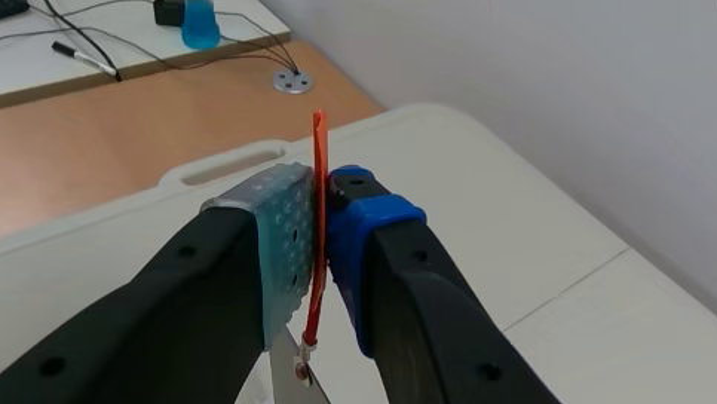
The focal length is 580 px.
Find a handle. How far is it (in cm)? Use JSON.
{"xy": [208, 170], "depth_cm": 55.2}
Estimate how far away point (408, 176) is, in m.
0.584
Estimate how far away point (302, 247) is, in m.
0.122
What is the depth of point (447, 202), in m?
0.566
